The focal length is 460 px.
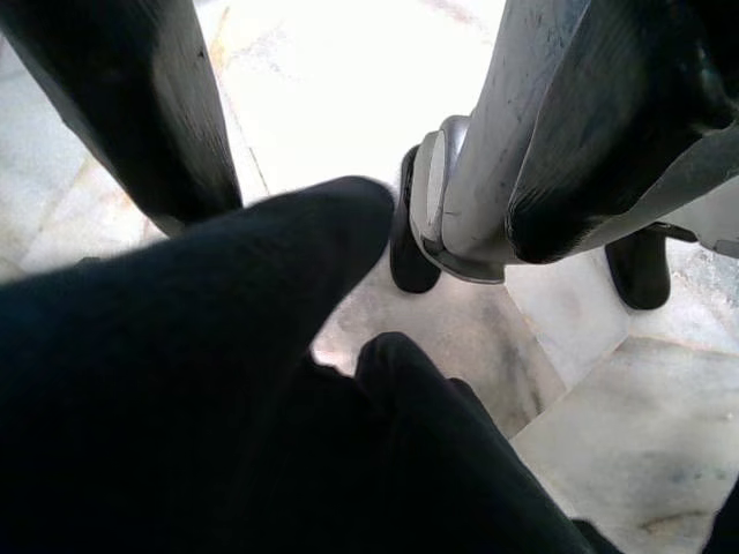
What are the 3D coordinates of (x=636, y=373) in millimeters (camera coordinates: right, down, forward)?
(342, 113, 583)

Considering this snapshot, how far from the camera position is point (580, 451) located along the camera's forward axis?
57.2cm

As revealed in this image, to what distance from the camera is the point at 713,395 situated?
58.3 centimetres

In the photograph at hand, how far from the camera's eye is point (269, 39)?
60.5 cm

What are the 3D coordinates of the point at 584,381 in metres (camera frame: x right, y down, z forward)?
(0.273, 0.122, 0.580)

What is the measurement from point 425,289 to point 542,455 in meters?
0.253

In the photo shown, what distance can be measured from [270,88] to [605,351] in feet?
1.803

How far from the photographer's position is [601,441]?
1.885 feet

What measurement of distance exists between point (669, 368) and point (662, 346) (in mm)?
29

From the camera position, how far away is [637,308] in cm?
58.5

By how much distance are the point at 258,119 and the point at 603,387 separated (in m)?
0.559

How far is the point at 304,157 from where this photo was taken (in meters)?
0.590

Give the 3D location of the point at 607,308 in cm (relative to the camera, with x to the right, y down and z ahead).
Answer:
(30.7, 3.0, 58.9)

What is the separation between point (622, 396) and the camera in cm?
58.0

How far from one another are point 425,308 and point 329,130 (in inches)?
10.22

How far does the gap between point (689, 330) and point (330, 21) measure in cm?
62.2

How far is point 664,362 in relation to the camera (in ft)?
1.919

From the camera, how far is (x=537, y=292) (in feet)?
1.929
